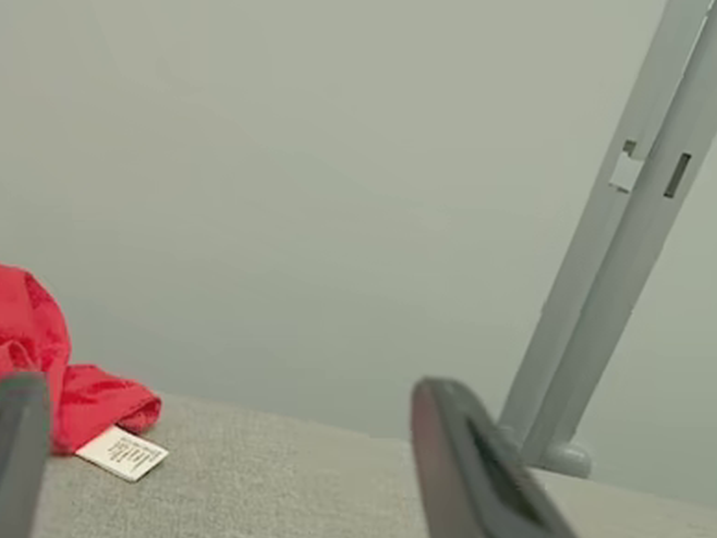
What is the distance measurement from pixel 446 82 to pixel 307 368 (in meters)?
0.252

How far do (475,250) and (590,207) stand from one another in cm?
9.1

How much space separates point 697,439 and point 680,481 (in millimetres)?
44

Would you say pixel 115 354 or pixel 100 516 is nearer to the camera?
pixel 100 516

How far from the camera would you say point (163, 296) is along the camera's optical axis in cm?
72.7

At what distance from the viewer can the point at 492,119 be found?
0.714 metres

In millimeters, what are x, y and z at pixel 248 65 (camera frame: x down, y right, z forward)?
(-150, -82, 677)

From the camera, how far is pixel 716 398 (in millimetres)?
826

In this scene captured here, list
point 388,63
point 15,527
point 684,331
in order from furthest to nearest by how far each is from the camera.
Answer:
point 684,331 > point 388,63 > point 15,527

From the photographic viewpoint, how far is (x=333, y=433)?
0.466 metres

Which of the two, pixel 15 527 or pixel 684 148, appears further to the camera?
pixel 684 148

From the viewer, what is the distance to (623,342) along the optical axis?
2.621ft

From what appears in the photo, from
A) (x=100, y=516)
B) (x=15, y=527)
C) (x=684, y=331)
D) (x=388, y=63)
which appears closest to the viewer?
(x=15, y=527)

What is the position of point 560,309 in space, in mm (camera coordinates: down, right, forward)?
(35, 161, 776)

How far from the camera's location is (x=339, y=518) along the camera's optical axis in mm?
375

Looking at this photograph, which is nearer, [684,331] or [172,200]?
[172,200]

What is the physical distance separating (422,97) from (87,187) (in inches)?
10.32

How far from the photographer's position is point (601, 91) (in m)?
0.718

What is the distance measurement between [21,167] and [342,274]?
0.268 m

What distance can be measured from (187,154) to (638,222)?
14.07 inches

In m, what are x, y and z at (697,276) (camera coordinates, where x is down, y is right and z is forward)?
(0.008, 0.267, 0.786)

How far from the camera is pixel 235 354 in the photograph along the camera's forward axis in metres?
0.752

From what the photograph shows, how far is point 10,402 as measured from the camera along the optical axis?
0.092m
